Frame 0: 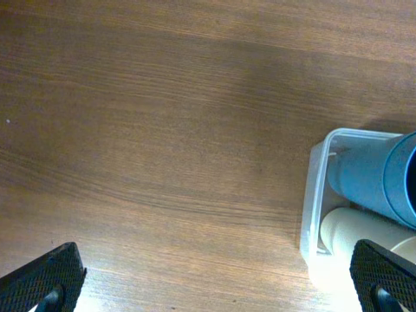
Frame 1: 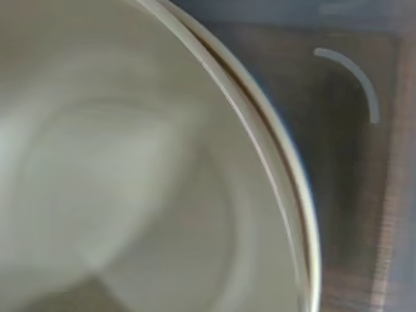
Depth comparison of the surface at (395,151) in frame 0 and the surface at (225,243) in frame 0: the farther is the surface at (225,243) in frame 0.
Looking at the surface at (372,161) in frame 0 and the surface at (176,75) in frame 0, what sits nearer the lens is the surface at (372,161) in frame 0.
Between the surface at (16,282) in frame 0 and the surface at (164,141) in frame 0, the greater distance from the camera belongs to the surface at (164,141) in frame 0.
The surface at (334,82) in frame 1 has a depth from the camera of 193 mm.
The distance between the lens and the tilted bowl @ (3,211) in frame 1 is 194 mm.
